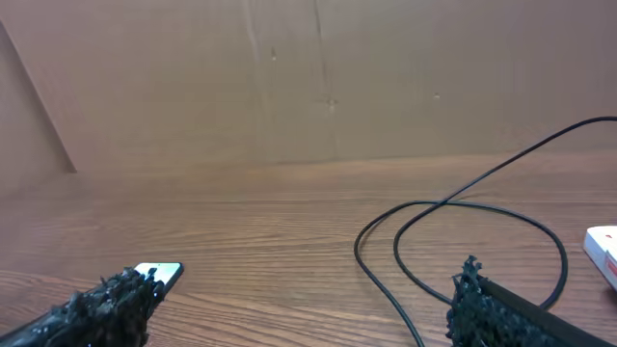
> How far forward until the jaws are level with the phone @ (170, 270)? Round it.
About 10 inches along the axis.
> Can you see if the phone @ (170, 270) is left of the fingertips?
Yes.
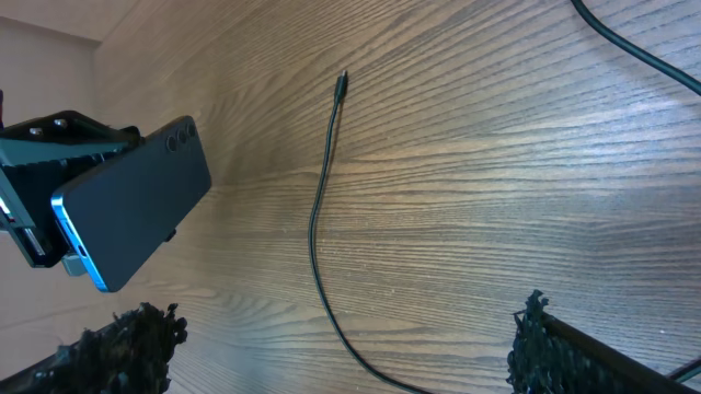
> How far forward until the jaws are level with the phone? Round it.
About 5 inches along the axis.
> Can you see if the phone is left of the fingertips?
Yes.
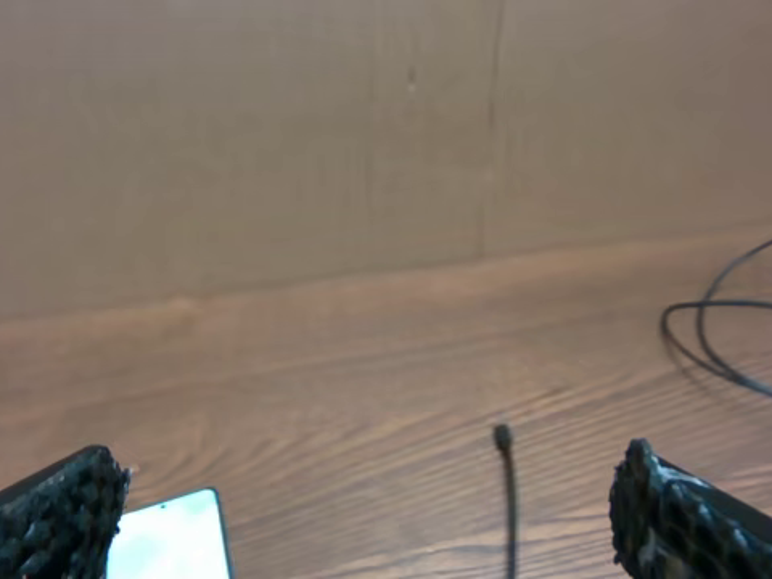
> How far forward until the jaws are level with the phone? Round it.
About 6 inches along the axis.
> Can you see if the phone is left of the fingertips?
Yes.
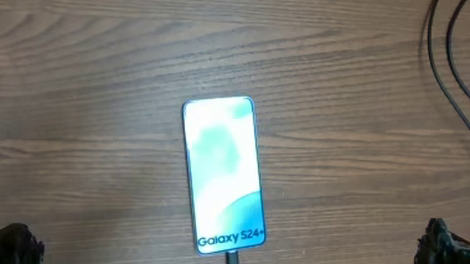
> How far forward until the jaws are level with the phone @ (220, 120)? Round it.
About 12 inches along the axis.
> Can you see if the phone is left of the fingertips?
Yes.
